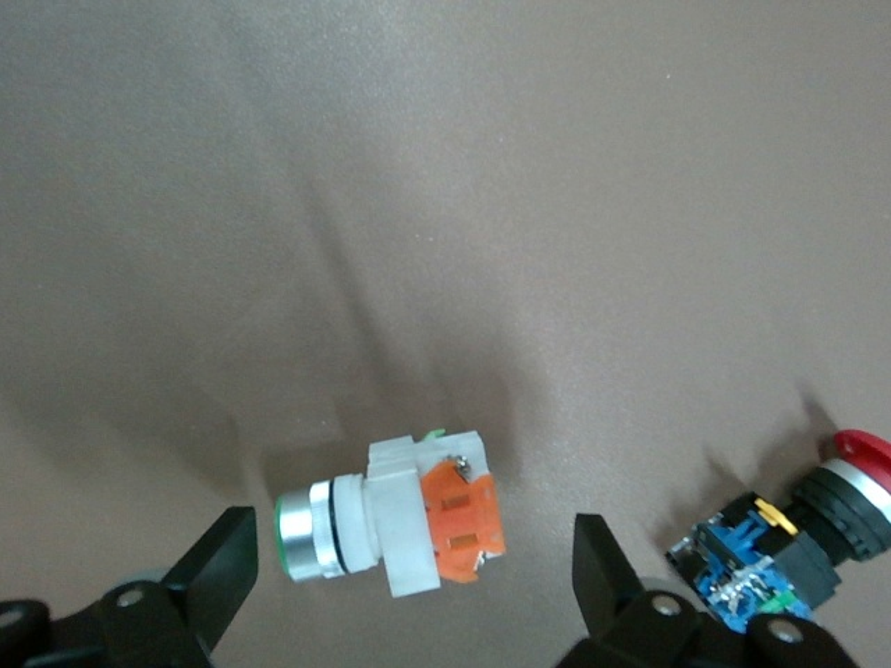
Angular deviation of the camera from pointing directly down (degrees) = 9
